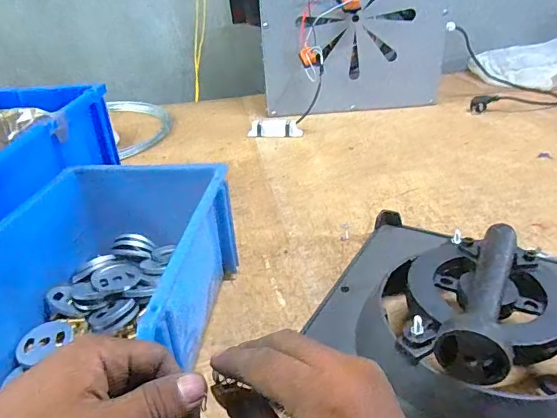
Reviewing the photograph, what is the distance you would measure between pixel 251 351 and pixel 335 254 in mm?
340

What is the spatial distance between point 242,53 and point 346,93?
0.35 meters

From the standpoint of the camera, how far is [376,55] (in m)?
1.00

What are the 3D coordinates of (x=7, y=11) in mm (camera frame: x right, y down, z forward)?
(-696, -507, 1137)

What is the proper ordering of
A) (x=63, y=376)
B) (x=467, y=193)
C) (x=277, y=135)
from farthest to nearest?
(x=277, y=135) > (x=467, y=193) > (x=63, y=376)

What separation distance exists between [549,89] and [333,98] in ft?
1.74

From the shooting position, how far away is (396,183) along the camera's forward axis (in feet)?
2.38

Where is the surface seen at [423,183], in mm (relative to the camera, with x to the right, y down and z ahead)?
(236, -42, 722)

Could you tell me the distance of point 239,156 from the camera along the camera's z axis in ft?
2.80

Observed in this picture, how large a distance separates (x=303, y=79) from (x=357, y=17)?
0.17 metres

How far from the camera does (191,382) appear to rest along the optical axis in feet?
0.76

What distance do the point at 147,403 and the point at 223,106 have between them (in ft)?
3.37

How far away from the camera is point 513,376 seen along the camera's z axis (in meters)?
0.39

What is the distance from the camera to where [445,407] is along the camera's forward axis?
341mm

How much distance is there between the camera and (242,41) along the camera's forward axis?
3.939ft

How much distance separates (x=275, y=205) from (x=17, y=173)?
34.3cm

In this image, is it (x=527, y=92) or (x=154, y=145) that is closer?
(x=154, y=145)

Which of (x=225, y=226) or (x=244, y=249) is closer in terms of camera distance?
(x=225, y=226)

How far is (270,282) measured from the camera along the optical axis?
1.704 ft

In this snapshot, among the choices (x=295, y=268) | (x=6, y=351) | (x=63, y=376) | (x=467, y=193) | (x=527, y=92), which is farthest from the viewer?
(x=527, y=92)

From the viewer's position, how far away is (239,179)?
2.489ft

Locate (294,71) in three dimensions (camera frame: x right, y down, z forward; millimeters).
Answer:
(36, -308, 999)

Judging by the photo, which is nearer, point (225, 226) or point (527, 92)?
point (225, 226)
